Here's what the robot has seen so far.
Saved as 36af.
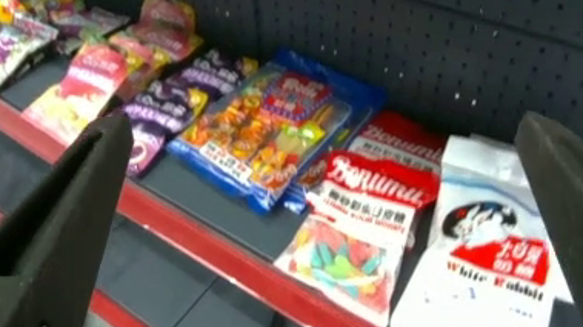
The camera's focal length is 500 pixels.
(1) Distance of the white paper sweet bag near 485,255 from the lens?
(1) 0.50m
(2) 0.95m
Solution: 1
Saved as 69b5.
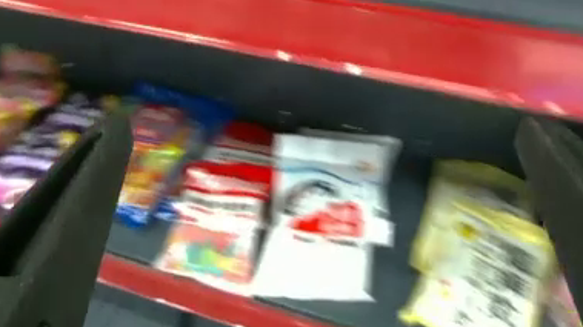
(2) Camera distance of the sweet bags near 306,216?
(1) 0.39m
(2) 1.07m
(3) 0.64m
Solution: 3
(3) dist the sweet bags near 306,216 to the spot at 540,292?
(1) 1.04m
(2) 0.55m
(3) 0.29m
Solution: 3
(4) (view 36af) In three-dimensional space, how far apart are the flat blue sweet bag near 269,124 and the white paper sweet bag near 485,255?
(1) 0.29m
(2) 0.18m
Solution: 1
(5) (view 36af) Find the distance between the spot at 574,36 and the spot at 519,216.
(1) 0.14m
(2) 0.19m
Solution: 2
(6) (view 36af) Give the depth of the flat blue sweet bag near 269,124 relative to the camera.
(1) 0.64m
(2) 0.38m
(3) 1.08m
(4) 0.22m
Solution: 1
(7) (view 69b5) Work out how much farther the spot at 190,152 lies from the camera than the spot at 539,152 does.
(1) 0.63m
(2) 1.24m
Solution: 1
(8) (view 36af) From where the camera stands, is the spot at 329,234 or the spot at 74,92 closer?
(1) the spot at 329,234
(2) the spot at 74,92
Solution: 1
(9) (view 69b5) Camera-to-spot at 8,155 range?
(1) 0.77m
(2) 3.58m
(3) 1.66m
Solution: 1
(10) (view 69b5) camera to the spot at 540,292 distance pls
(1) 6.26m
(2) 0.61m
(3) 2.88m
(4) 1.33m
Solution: 2
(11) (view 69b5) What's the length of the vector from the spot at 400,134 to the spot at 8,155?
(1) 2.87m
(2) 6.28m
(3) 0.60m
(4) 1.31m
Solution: 3
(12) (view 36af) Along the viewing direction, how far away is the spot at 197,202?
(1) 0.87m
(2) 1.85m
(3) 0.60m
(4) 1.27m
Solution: 3
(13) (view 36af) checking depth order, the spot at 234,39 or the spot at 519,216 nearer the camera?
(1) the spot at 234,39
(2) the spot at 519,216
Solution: 2
